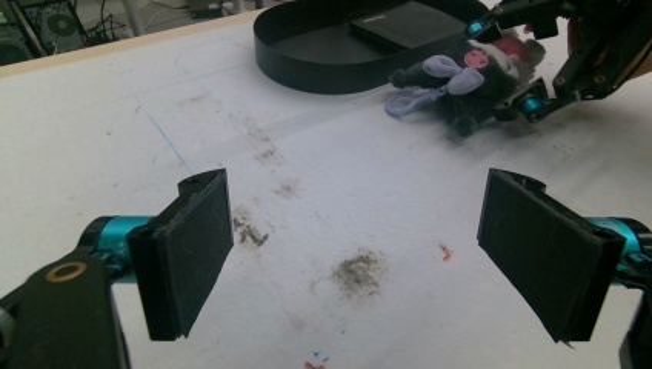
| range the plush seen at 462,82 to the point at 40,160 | 12.1 inches |
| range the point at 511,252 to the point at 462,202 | 5.5 inches |
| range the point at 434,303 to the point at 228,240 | 4.8 inches |
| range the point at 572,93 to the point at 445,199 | 5.3 inches |
